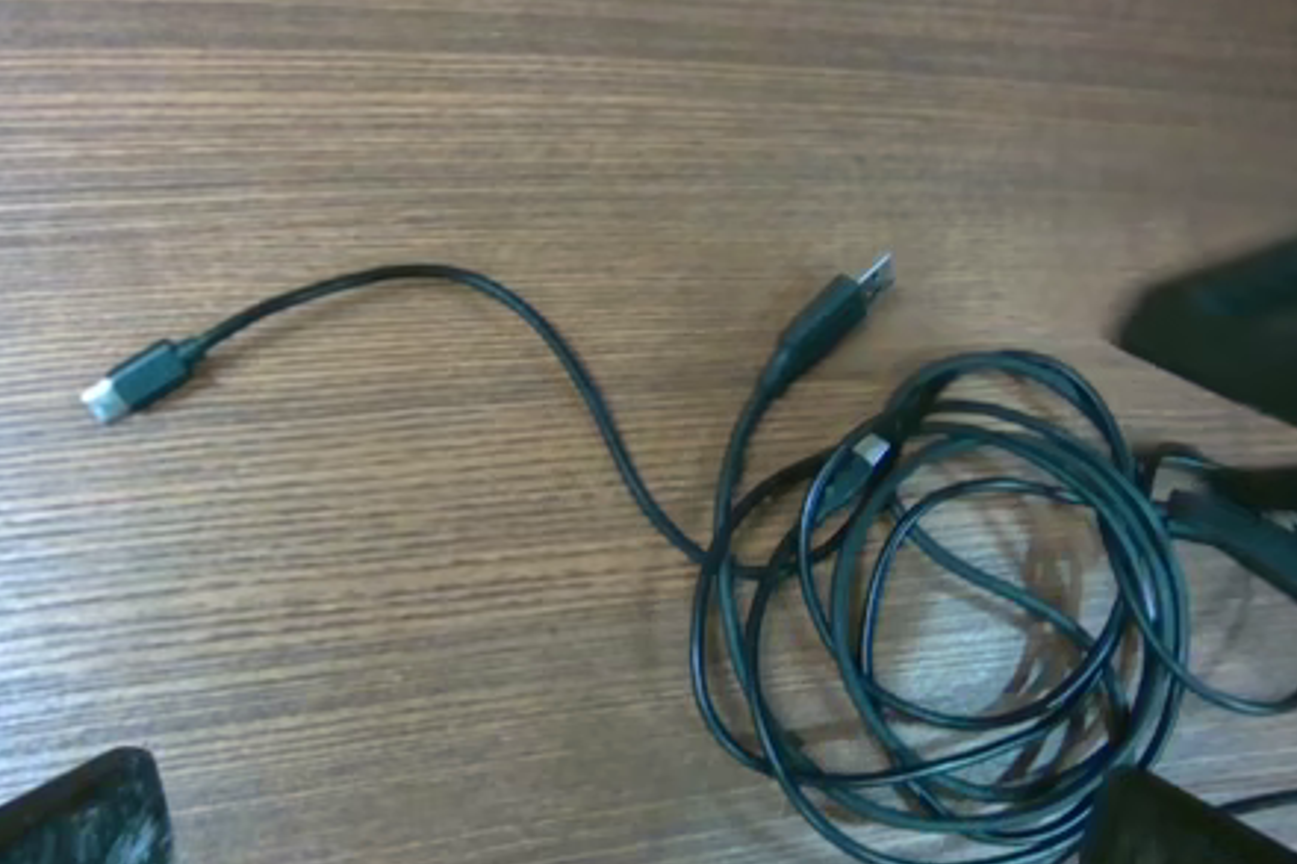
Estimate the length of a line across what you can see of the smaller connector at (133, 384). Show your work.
Actual span ≈ 2.5 cm
Edge pixels: (88, 412), (187, 353)
Apparent span = sqrt((187 - 88)^2 + (412 - 353)^2) = 115 px
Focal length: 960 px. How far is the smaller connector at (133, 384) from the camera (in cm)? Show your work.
Depth = focal length * actual span / apparent span = 960 * 2.5 / 115 = 20.9 cm
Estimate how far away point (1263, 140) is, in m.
0.331
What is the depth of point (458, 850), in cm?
21.2
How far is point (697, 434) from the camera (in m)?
0.251
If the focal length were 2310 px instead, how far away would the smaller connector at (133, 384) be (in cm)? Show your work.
Depth = focal length * actual span / apparent span = 2310 * 2.5 / 115 = 50.2 cm
